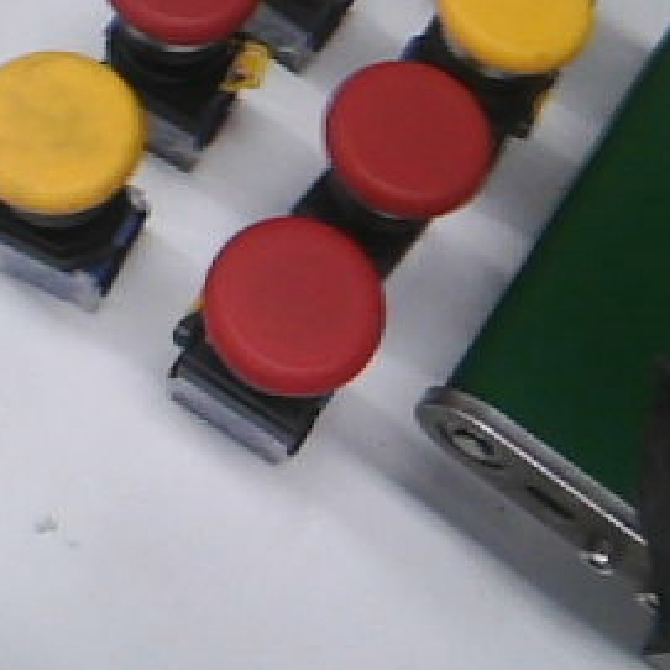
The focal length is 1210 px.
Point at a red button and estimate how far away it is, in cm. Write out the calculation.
Location: (292, 297)
Edges: (236, 235), (350, 378)
Apparent size = sqrt((350 - 236)^2 + (378 - 235)^2) = 183 px
Real size ≈ 3.8 cm
Distance from the camera = focal length * real size / apparent size = 1210 * 3.8 / 183 = 25.1 cm
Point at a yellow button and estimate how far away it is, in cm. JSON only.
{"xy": [55, 124], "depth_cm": 25.9}
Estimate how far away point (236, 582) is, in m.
0.30
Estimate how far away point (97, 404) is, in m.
0.31
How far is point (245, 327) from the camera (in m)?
0.24
